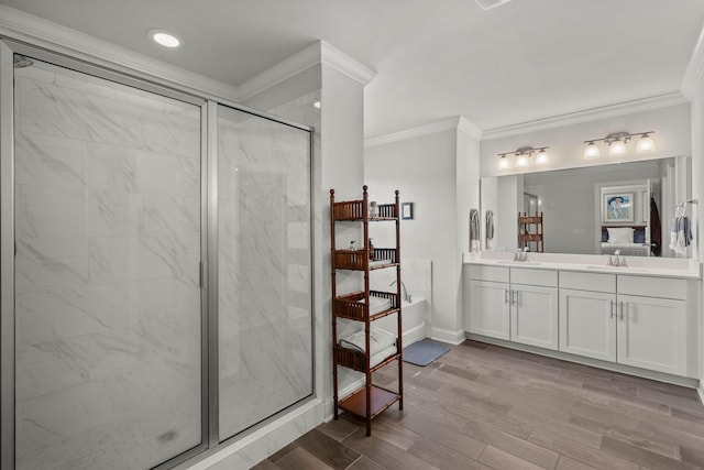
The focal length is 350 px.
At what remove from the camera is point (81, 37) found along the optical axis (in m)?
2.12

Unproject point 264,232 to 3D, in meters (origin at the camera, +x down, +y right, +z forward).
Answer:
(-0.01, -0.55, 2.16)

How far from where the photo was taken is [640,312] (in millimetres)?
2912

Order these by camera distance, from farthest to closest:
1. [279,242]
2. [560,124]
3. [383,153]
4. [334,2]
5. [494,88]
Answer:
[383,153]
[560,124]
[494,88]
[279,242]
[334,2]

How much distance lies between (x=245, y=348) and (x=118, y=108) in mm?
1406

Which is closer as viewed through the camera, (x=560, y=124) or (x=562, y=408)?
(x=562, y=408)

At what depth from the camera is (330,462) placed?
6.27 feet

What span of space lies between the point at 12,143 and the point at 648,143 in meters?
4.50

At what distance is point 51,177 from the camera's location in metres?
1.39

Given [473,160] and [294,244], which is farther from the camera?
[473,160]

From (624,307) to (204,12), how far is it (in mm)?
3828

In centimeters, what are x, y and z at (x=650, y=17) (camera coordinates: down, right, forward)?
(-126, 173, 200)

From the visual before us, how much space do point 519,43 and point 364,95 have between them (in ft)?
4.25

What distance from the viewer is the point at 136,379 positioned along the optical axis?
1.65m

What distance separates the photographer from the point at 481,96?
124 inches

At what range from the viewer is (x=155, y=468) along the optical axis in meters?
1.64

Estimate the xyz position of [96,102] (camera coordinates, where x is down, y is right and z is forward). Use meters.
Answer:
(-0.58, -1.12, 1.52)

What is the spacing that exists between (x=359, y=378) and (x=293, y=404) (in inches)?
22.7

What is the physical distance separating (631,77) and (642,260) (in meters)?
1.66

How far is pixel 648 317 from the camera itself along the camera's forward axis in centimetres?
288

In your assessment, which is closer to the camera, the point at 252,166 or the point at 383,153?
the point at 252,166

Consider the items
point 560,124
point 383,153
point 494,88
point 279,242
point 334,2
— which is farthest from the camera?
point 383,153

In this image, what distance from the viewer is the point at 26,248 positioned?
1.33m
